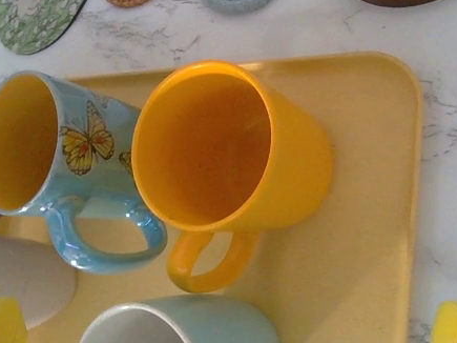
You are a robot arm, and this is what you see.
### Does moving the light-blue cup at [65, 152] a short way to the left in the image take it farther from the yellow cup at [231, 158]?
yes

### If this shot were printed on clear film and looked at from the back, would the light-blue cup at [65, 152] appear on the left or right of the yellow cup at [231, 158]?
right

